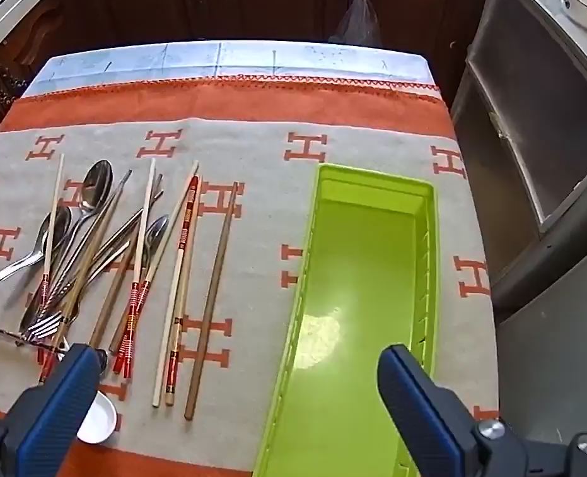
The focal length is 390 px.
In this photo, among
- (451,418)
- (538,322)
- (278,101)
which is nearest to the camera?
(451,418)

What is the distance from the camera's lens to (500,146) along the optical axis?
2.804 ft

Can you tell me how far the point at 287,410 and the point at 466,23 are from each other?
1.072m

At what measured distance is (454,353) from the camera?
0.319 m

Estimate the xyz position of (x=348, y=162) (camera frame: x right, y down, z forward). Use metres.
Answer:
(0.063, -0.085, 0.426)

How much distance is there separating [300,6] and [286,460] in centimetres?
98.9

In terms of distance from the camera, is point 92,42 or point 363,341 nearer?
point 363,341

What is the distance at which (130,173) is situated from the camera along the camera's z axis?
16.17 inches

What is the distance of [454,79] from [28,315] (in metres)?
1.222

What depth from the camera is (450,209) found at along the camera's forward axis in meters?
0.399

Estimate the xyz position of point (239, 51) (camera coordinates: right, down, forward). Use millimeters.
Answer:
(-77, -290, 544)

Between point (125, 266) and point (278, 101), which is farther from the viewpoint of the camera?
point (278, 101)

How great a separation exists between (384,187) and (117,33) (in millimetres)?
947

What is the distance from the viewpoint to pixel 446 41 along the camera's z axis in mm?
952

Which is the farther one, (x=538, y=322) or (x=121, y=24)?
(x=121, y=24)

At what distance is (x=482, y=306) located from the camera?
34.3 centimetres

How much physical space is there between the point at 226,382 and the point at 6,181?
392mm

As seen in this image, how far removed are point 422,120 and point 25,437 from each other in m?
0.506

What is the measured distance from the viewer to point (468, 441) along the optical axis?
3.03 inches

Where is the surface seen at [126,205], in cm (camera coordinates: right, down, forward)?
(-18.0, -3.6, 38.9)

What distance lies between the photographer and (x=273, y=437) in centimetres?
27.5

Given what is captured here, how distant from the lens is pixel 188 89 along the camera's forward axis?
48.6 cm

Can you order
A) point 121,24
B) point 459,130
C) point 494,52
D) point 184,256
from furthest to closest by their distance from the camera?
point 459,130 > point 121,24 > point 494,52 > point 184,256
